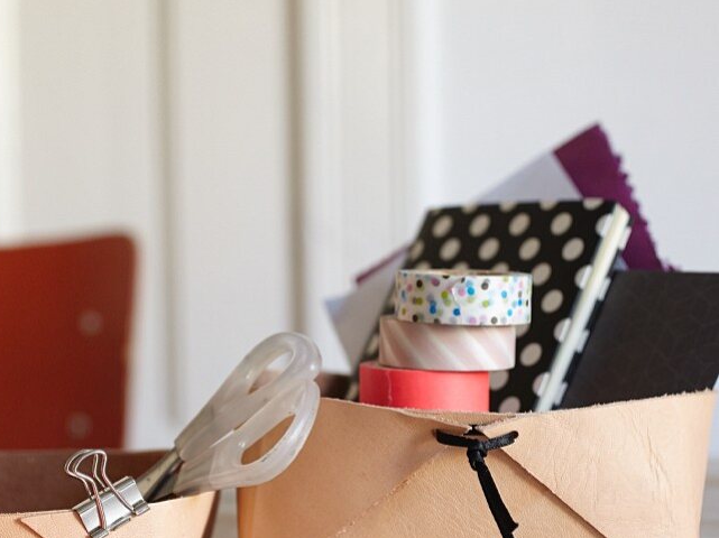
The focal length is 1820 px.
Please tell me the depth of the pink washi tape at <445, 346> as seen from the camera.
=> ~70.9 centimeters
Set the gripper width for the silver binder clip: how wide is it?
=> ~2.4 centimeters
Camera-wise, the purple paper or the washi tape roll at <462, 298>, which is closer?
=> the washi tape roll
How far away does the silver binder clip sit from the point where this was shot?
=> ~65.7 centimeters
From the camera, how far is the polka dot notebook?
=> ~78.3 centimeters
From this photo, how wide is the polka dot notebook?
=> ~8.9 centimeters
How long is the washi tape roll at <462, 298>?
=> ~5.2 centimeters
